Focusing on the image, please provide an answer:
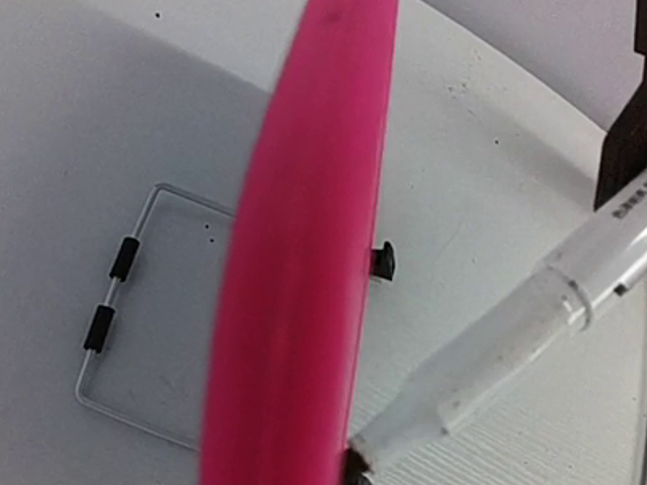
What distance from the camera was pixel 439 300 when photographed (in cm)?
39.7

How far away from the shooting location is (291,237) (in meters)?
0.061

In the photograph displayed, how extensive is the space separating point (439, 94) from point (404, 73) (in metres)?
0.042

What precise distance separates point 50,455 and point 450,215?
34.7 centimetres

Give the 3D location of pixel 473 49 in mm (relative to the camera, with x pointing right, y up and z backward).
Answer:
(184, 239, -632)

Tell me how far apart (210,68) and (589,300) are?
0.431 m

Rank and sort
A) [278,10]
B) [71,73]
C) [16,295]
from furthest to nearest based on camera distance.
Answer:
[278,10] > [71,73] > [16,295]

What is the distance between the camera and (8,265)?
29.1cm

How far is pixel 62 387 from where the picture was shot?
0.267 metres

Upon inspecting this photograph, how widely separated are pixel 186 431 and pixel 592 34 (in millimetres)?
655

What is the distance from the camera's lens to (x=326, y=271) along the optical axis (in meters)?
0.061

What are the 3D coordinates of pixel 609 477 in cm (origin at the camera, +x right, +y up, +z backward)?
(23.0, -18.3, -36.9)

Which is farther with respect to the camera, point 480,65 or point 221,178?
point 480,65

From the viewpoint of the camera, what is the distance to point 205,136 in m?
0.398

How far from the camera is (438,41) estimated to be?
608mm

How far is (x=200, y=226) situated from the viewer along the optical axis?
0.355 m

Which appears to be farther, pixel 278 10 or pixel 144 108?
pixel 278 10

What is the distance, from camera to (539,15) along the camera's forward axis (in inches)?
24.92

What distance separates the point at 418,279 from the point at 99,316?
0.226 m

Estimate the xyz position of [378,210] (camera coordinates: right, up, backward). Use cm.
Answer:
(4.2, 2.5, -42.3)

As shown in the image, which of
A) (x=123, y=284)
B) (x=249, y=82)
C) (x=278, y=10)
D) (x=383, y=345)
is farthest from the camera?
(x=278, y=10)

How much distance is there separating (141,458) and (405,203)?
0.278m

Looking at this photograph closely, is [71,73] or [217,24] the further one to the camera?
[217,24]
